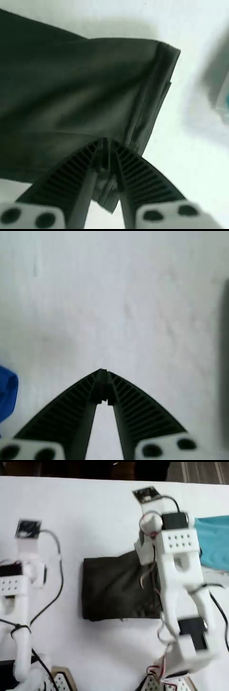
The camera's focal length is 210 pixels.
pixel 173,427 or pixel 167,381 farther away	pixel 167,381
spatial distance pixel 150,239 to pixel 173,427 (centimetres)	14.3
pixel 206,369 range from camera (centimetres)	17.3
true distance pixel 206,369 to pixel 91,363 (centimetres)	9.4
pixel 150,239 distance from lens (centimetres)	17.0
